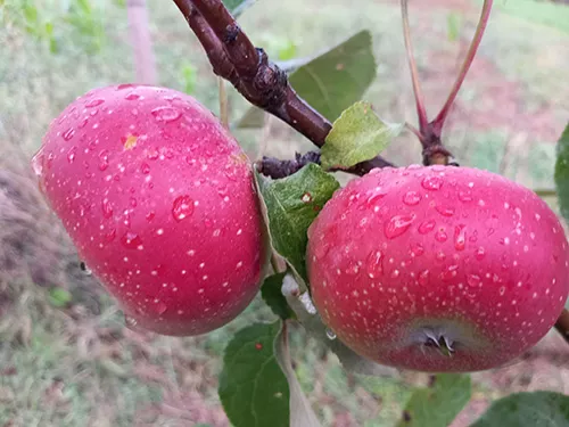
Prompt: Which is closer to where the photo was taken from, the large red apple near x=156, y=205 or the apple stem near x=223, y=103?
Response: large red apple

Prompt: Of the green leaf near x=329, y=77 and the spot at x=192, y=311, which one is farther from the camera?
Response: green leaf near x=329, y=77

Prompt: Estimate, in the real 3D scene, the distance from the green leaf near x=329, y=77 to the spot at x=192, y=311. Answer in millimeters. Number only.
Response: 128

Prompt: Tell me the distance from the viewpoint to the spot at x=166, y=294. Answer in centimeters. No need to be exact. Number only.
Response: 25

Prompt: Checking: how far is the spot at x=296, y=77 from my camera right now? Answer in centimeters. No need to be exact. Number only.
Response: 35

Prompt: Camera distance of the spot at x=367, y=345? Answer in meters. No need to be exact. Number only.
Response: 0.25

